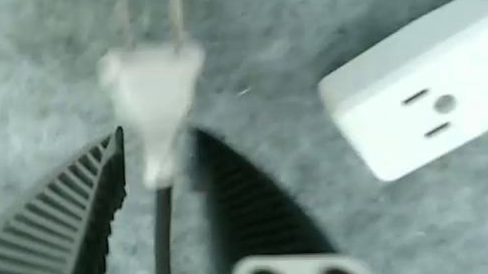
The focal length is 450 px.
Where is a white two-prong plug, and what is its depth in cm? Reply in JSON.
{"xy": [150, 87], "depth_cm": 11.4}
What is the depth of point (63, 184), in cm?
10.2
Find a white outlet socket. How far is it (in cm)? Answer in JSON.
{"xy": [416, 91], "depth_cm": 11.3}
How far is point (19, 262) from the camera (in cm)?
8.0
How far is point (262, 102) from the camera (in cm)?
13.8
